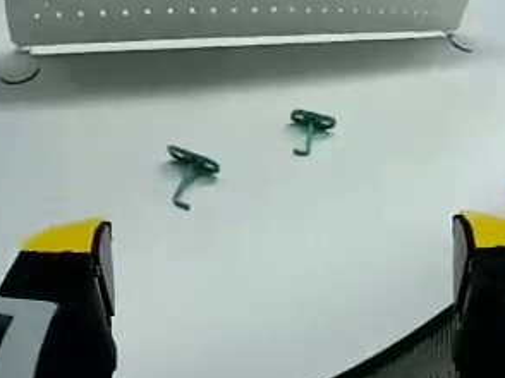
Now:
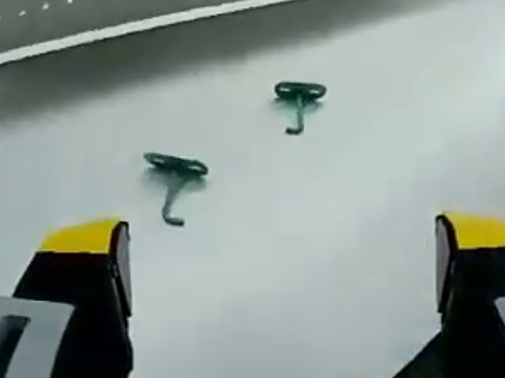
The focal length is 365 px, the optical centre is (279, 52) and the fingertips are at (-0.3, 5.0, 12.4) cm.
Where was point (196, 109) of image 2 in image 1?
[220, 120]
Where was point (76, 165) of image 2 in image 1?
[106, 148]
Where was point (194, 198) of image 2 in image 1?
[204, 191]
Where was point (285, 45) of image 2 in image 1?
[309, 80]
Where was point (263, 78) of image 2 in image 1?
[283, 104]
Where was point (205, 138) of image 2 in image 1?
[222, 144]
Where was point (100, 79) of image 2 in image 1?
[141, 82]
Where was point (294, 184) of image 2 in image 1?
[293, 196]
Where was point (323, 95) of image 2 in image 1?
[333, 126]
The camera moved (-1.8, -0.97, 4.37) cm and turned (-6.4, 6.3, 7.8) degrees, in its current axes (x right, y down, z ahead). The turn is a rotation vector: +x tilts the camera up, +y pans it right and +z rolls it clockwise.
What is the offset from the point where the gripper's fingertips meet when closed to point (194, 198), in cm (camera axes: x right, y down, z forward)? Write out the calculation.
Same point in image 1: (204, 191)
Lens distortion: significant, but it mostly cancels in the depth
Without the rotation = (204, 191) rotated by (6.4, -6.3, -7.8) degrees = (182, 160)
Disparity in y = 160 - 198 = -38 px
Pixels from centre = 160 - 52 = 108 px
Depth = (focal length * move down - pixels from centre * move ahead) / disparity = (365 * (-0.97) - 108 * 4.37) / (-38) = (-354.05 - 471.96) / (-38) = -826.01 / (-38) = 21.7 cm
Right of the camera ~ -5.4 cm
Down from the camera ~ 9.4 cm
From the fingertips = (right, down, depth) - fingertips = (-5.4, 9.4, 21.7) - (-0.3, 5.0, 12.4) = (-5.1, 4.4, 9.3) cm
Between the fingers? no
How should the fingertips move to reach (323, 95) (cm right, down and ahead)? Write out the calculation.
Same point in image 1: (333, 126)
Lens distortion: small
Without the rotation = (333, 126) rotated by (6.4, -6.3, -7.8) degrees = (299, 79)
Disparity in x = 299 - 323 = -24 px
Pixels from centre = 299 - 279 = 20 px
Depth = (focal length * move right - pixels from centre * move ahead) / disparity = (365 * (-1.8) - 20 * 4.37) / (-24) = (-657 - 87.4) / (-24) = -744.4 / (-24) = 31.0 cm
Right of the camera = (x - centre x) * depth / focal length = (323 - 279) * 31.0 / 365 = 3.7 cm
Down from the camera = (y - centre y) * depth / focal length = (95 - 52) * 31.0 / 365 = 3.7 cm
From the fingertips = (right, down, depth) - fingertips = (3.7, 3.7, 31.0) - (-0.3, 5.0, 12.4) = (4.0, -1.3, 18.6) cm
Between the fingers? no
